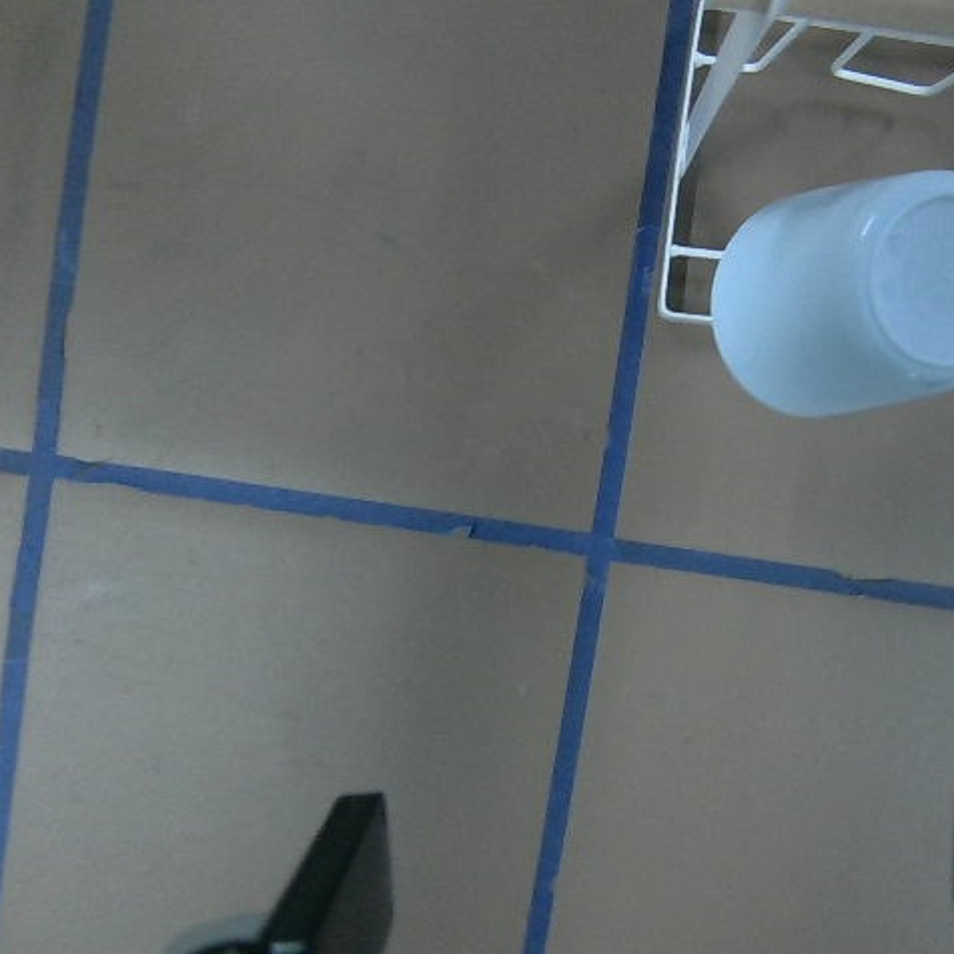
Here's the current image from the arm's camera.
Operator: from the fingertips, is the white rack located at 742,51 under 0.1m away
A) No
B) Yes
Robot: A) No
